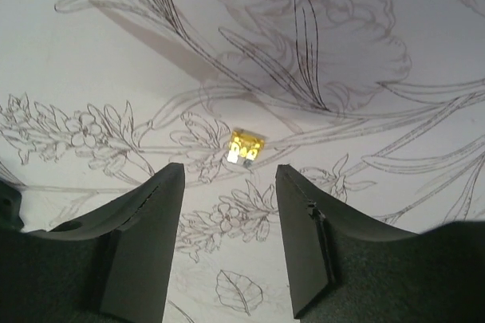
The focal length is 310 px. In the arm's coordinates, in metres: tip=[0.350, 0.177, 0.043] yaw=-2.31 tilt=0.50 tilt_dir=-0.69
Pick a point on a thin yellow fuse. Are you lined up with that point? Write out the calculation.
Thin yellow fuse: at (245, 145)
Spot straight below the gripper: (226, 142)
Offset right in the image: about 0.011 m
Offset up in the image: about -0.001 m
Image right, in the arm's axes = (cos(yaw), sin(yaw)) = (cos(-2.31), sin(-2.31)) = (-0.674, -0.739)
Image up, in the arm's axes = (-sin(yaw), cos(yaw)) = (0.739, -0.674)
Move = offset right * image right + offset up * image up = 0.011 * (-0.674, -0.739) + (-0.001) * (0.739, -0.674) = (-0.008, -0.007) m
Goal = tip + move = (0.350, 0.177) + (-0.008, -0.007) = (0.342, 0.170) m
Length of the move = sqrt((-0.008)^2 + (-0.007)^2) = 0.011 m
Lined up (within 0.02 m)? 0.011 < 0.02, so yes
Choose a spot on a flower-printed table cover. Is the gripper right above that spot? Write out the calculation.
Flower-printed table cover: at (126, 53)
Spot straight below the gripper: (226, 142)
Offset right in the image: about -0.051 m
Offset up in the image: about 0.051 m
Image right, in the arm's axes = (cos(yaw), sin(yaw)) = (cos(-2.31), sin(-2.31)) = (-0.674, -0.739)
Image up, in the arm's axes = (-sin(yaw), cos(yaw)) = (0.739, -0.674)
Move = offset right * image right + offset up * image up = -0.051 * (-0.674, -0.739) + 0.051 * (0.739, -0.674) = (0.072, 0.003) m
Goal = tip + move = (0.350, 0.177) + (0.072, 0.003) = (0.422, 0.180) m
Length of the move = sqrt(0.072^2 + 0.003^2) = 0.072 m
Lined up (within 0.02 m)? 0.072 >= 0.02, so no
